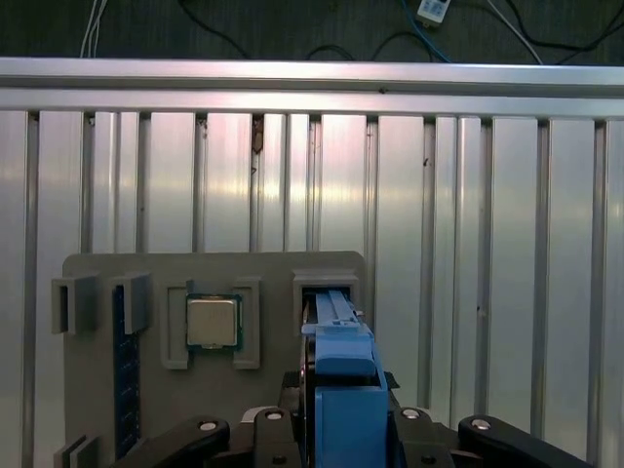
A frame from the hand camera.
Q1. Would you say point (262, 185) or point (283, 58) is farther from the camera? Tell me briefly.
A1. Point (283, 58), I'd say.

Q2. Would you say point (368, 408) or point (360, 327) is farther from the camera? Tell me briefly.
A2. Point (360, 327), I'd say.

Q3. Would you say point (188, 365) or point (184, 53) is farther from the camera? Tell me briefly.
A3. Point (184, 53), I'd say.

